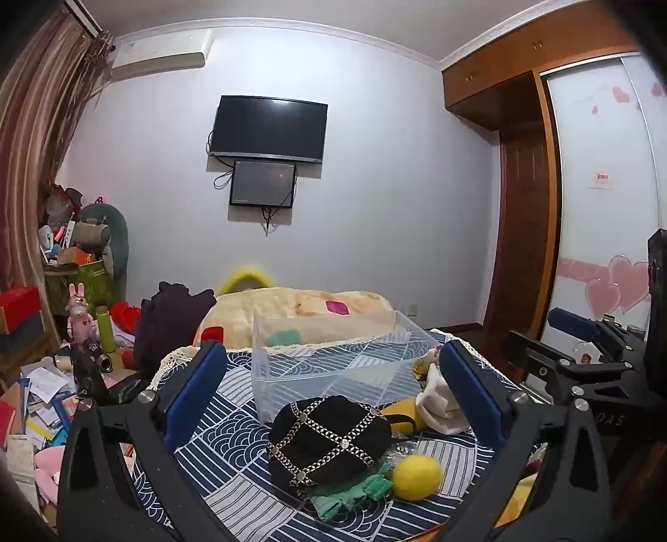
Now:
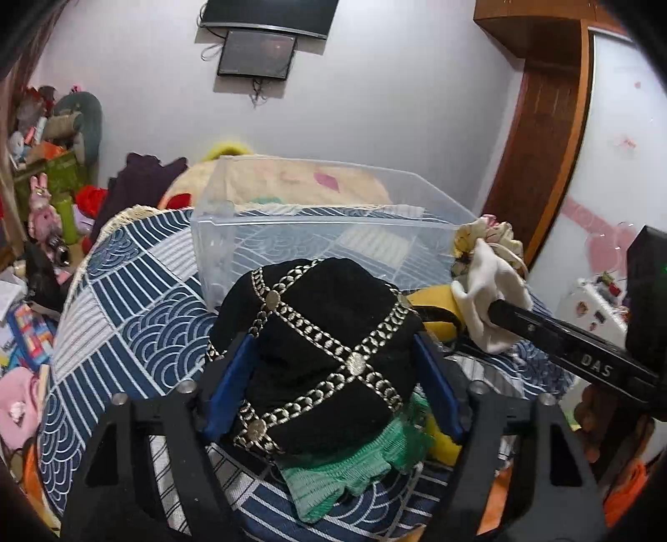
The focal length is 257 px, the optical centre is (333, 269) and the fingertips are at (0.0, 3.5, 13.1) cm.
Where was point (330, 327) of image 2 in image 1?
[332, 428]
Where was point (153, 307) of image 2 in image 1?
[222, 423]
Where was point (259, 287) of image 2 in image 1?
[296, 411]
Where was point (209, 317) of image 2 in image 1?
[262, 429]
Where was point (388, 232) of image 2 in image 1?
[380, 360]
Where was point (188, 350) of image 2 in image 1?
[251, 447]
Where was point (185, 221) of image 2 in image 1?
[232, 362]
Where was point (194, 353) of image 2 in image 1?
[255, 449]
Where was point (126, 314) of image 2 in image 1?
[203, 427]
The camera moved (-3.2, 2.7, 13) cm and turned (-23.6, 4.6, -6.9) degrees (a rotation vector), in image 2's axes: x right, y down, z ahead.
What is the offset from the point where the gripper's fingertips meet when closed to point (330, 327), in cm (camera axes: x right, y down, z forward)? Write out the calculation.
In image 1: (332, 428)
Lens distortion: too large to triangulate
Estimated depth: about 10.1 cm
Right of the camera = (x - centre x) * depth / focal length = (330 - 333) * 10.1 / 257 = -0.1 cm
Down from the camera = (y - centre y) * depth / focal length = (327 - 269) * 10.1 / 257 = 2.3 cm
From the fingertips = (right, down, depth) - fingertips = (-0.1, 2.3, 10.1) - (0.0, 3.5, 13.1) = (-0.1, -1.2, -3.0) cm
Is that point where the fingertips would close? no
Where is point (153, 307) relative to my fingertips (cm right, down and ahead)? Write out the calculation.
In image 1: (222, 423)
Lens distortion: large, but it mostly cancels out here
Without the rotation = (222, 423) rotated by (23.6, -4.6, 6.9) degrees = (203, 292)
Parallax in x = 203 - 153 = 50 px
Pixels from centre = 203 - 333 = -130 px
Depth = (focal length * move right - pixels from centre * move ahead) / parallax = (257 * (-3.2) - (-130) * 13) / 50 = (-822.4 - (-1690)) / 50 = 867.6 / 50 = 17.4 cm
Right of the camera: about -15.0 cm
Down from the camera: about 3.1 cm
From the fingertips = (right, down, depth) - fingertips = (-15.0, 3.1, 17.4) - (0.0, 3.5, 13.1) = (-15.0, -0.4, 4.3) cm
Is that point where the fingertips would close? no
